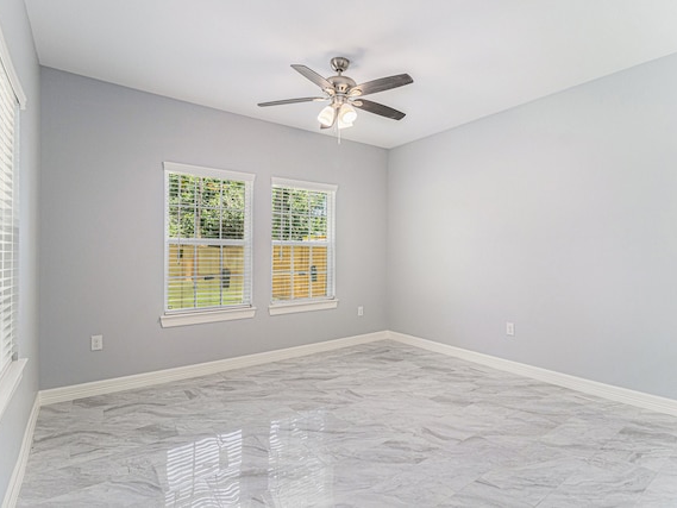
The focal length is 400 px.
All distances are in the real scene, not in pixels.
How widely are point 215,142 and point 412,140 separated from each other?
2.53 meters

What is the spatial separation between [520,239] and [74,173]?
165 inches

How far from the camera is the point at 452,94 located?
3.81m

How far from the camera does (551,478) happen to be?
7.18 ft

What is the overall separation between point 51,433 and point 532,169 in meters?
4.57

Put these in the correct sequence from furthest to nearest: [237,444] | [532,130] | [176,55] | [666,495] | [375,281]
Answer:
1. [375,281]
2. [532,130]
3. [176,55]
4. [237,444]
5. [666,495]

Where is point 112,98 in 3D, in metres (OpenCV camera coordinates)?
(-2.02, -1.39, 3.63)

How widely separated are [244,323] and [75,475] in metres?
2.23

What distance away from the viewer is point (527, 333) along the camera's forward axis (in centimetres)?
402

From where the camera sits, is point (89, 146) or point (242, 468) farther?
point (89, 146)

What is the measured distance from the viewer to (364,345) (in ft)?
17.4

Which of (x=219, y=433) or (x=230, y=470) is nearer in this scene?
(x=230, y=470)

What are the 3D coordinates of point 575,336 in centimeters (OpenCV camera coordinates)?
(217, 75, 364)

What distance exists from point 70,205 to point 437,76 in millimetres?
3300

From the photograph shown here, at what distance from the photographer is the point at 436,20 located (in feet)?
8.66

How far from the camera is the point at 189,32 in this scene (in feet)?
9.28

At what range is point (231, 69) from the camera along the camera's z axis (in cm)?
335

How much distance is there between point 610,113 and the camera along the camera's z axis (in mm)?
3380

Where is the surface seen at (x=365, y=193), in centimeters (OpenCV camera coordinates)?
(38, -83, 547)

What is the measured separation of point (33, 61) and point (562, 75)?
4144 millimetres

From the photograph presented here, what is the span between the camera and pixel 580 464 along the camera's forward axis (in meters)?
2.33

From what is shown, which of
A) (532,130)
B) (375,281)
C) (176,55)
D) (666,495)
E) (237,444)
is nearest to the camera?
(666,495)
